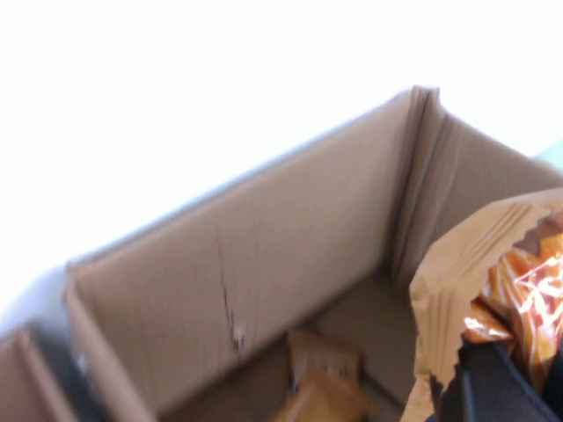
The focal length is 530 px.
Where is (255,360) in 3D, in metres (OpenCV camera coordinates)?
(-0.019, 0.118, 0.444)

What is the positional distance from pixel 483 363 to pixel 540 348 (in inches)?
0.49

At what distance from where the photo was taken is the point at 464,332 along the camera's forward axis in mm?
91

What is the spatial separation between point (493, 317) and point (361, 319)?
39.4 centimetres

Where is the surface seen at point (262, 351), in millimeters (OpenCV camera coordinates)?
(-13, 113, 451)

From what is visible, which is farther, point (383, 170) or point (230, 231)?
point (383, 170)

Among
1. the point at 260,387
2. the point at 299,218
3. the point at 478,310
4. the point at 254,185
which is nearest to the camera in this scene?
the point at 478,310

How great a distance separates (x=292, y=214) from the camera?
0.368 metres

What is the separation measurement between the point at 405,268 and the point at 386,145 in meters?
0.147

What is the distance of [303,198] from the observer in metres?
0.366

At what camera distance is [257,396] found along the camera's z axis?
16.54 inches

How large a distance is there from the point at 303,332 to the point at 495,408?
0.388 meters

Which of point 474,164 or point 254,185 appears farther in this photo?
point 474,164

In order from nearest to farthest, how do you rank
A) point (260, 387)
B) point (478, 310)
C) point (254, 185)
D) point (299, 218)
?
point (478, 310) → point (254, 185) → point (299, 218) → point (260, 387)

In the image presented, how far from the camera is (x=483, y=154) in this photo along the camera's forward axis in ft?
1.265

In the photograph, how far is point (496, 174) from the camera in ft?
1.258

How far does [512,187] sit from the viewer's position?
37.8cm

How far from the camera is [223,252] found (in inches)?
13.54

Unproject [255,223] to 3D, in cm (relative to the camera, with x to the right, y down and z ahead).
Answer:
(-1.5, 0.3, 34.8)

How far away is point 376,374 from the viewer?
0.436 m

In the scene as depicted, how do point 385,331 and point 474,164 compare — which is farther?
point 385,331

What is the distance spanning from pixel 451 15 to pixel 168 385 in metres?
0.331

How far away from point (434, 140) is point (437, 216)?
70 millimetres
